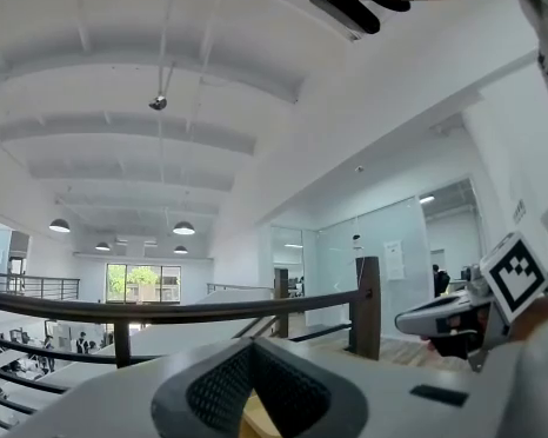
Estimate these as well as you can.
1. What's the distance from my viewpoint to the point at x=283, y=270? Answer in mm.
It's roughly 2644 mm from the lens.
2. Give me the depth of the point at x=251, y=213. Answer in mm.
3719 mm or so.
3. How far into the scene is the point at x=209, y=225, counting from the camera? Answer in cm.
Looks like 661.3 cm.
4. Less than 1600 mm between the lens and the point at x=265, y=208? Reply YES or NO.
NO
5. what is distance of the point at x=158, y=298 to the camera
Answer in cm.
Somewhere near 534.2 cm.
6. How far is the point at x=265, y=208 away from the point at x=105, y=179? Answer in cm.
Straight line: 421.9 cm.
